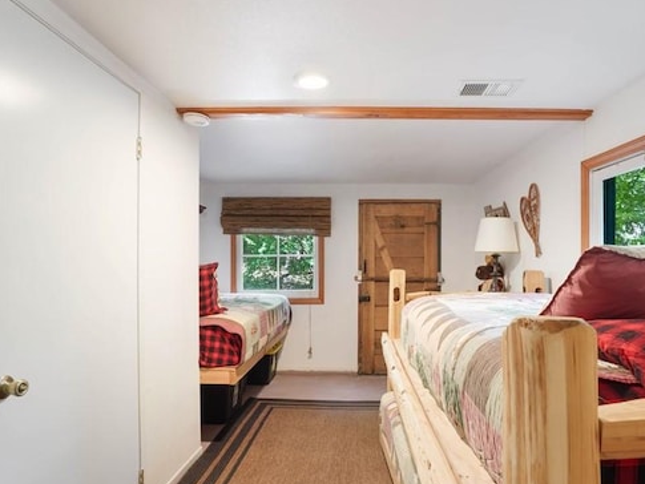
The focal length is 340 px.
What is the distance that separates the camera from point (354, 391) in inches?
134

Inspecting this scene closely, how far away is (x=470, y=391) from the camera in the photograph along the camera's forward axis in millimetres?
834

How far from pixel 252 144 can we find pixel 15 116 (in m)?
1.71

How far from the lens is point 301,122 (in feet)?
7.53

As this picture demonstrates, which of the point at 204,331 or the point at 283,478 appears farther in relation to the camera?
the point at 204,331

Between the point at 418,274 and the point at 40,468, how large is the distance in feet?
11.6

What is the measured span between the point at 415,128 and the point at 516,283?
1.56 m

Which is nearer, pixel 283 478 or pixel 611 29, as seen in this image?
pixel 611 29

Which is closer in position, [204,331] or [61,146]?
[61,146]

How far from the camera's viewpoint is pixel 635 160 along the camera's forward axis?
5.05ft

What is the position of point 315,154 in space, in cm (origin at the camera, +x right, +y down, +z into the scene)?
(-4, -74, 299)

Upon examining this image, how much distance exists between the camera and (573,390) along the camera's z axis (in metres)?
0.36

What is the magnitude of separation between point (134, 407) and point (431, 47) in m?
2.04

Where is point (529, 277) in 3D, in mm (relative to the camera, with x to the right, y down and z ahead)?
(1475, 251, 2275)

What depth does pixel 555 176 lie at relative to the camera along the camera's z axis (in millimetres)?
2164

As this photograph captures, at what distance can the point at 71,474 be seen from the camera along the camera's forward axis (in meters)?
1.31

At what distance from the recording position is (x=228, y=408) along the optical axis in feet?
9.02

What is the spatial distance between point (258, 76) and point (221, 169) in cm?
204

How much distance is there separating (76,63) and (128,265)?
31.9 inches

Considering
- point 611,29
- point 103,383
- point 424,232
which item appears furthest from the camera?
point 424,232

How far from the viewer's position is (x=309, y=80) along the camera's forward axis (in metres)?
1.67

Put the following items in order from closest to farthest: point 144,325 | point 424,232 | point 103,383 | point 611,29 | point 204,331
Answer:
1. point 611,29
2. point 103,383
3. point 144,325
4. point 204,331
5. point 424,232

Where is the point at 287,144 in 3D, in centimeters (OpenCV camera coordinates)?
(-25, -75, 273)
